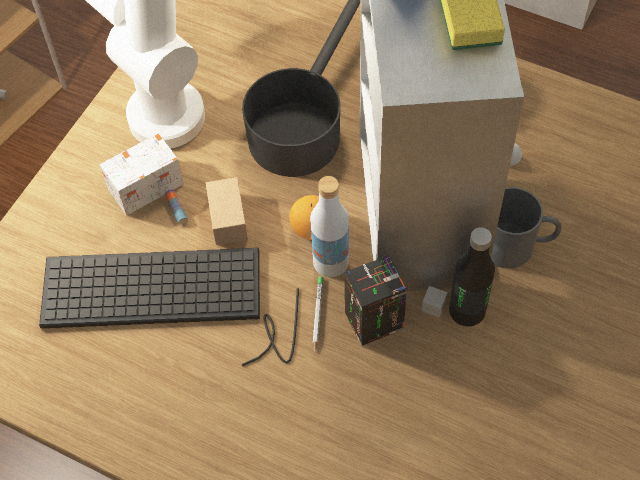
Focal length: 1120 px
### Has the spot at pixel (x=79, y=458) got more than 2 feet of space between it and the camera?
Yes

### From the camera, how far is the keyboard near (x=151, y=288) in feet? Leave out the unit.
6.0

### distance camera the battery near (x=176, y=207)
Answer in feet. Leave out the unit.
6.3

